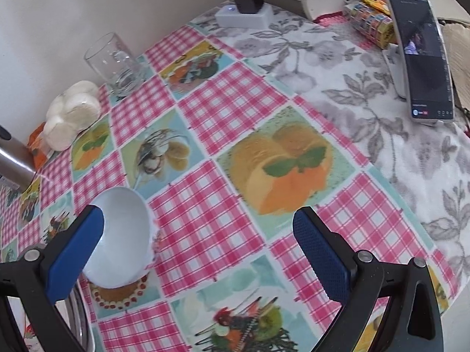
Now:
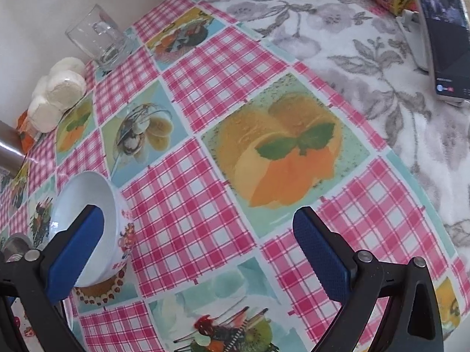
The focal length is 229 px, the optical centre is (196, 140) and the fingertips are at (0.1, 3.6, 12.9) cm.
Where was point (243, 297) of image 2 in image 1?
[256, 289]
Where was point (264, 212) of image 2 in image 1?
[271, 218]
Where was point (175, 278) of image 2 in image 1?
[196, 277]
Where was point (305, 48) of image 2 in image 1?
[302, 83]
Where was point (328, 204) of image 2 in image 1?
[322, 210]
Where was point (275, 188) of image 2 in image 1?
[280, 199]
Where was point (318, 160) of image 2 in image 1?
[314, 176]
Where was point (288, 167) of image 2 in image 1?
[290, 182]
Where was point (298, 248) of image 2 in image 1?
[298, 246]
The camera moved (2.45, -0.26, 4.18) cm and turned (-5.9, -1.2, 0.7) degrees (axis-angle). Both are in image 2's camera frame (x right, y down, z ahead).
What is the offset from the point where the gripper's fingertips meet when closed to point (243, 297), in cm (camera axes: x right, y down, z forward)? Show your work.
Same point in image 1: (256, 289)
Lens distortion: large, but it has little effect on this depth
With the camera's turn undone = (256, 289) rotated by (5.9, 1.2, -0.7) degrees = (259, 257)
Shift in y = 257 − 297 = -40 px
Pixels from centre = 257 − 140 = 117 px
Depth = (focal length × move down − pixels from centre × move ahead) / shift = (229 × (-0.26) − 117 × 4.18) / (-40) = (-59.54 − 489.06) / (-40) = -548.6 / (-40) = 13.7 cm
Right of the camera ≈ 3.5 cm
Down from the camera ≈ 11.6 cm
From the fingertips = (right, down, depth) − fingertips = (3.5, 11.6, 13.7) − (0.1, 3.6, 12.9) = (3.4, 8.0, 0.8) cm
Between the fingers? no
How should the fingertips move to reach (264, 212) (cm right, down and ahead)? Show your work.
Same point in image 1: (271, 218)
Lens distortion: too large to triangulate
Depth by eye ≈ 16.6 cm
Right of the camera ≈ 5.3 cm
Down from the camera ≈ 5.6 cm
From the fingertips = (right, down, depth) − fingertips = (5.3, 5.6, 16.6) − (0.1, 3.6, 12.9) = (5.2, 2.0, 3.7) cm
Between the fingers? no
